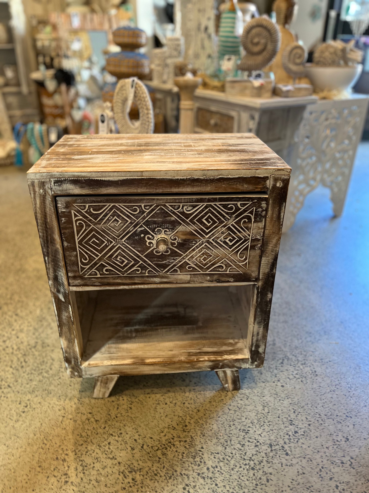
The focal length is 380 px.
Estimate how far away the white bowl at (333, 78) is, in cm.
198.2
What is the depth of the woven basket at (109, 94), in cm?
203.3
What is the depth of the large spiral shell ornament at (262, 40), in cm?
166.6
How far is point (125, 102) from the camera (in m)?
1.283
